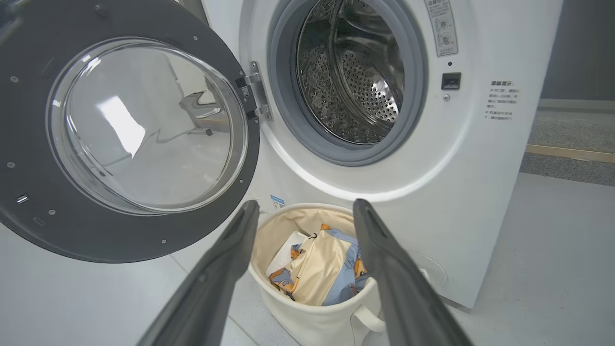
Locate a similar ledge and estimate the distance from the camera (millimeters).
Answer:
(567, 154), 716 millimeters

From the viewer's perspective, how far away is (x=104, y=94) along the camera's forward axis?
1.116 feet

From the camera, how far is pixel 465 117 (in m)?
0.313

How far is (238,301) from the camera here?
0.628 metres

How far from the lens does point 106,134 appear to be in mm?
350

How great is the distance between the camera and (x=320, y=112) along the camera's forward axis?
0.621 m

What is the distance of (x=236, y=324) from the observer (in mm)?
575

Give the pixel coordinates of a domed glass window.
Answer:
(144, 129)

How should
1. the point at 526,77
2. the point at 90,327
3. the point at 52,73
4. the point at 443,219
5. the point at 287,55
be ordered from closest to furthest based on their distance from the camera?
the point at 526,77, the point at 52,73, the point at 443,219, the point at 287,55, the point at 90,327

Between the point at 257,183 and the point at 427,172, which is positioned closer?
the point at 427,172

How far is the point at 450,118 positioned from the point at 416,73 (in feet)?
0.265

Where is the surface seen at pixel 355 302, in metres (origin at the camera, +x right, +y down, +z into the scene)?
(0.072, 0.189, 0.343)

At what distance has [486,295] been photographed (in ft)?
1.662

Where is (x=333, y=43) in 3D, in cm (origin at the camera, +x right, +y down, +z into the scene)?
(7.7, -37.5, 67.2)

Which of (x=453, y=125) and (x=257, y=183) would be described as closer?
(x=453, y=125)

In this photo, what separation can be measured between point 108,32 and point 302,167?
1.469ft

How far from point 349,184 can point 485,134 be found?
0.289m

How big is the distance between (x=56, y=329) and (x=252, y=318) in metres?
0.679

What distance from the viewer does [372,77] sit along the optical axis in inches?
28.39
